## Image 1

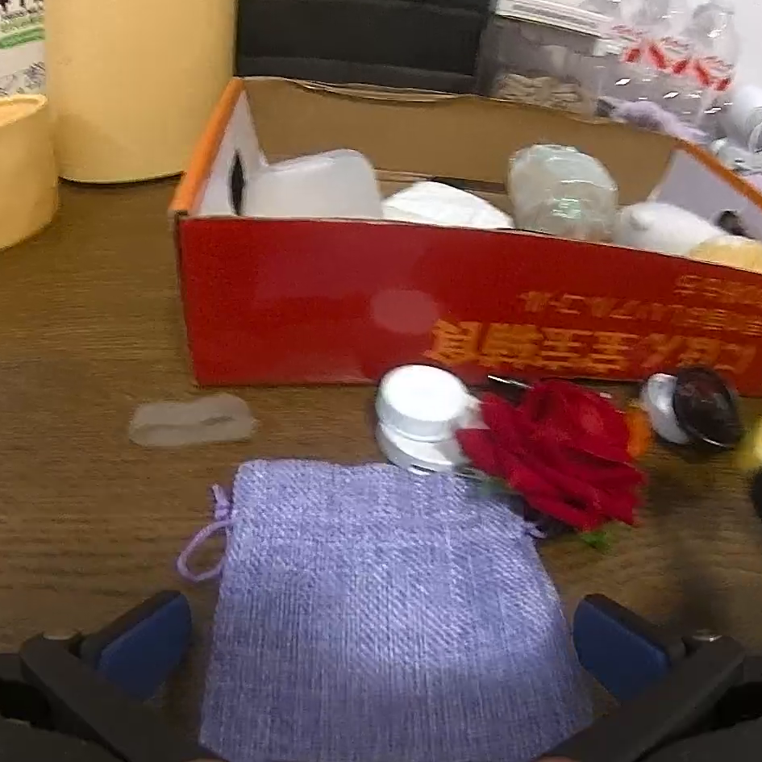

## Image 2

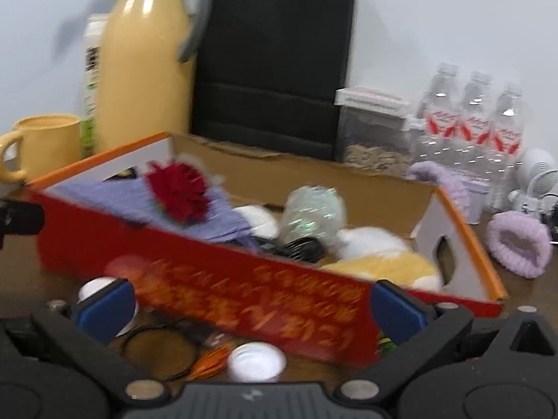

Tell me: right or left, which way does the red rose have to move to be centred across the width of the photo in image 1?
left
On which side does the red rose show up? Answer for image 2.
left
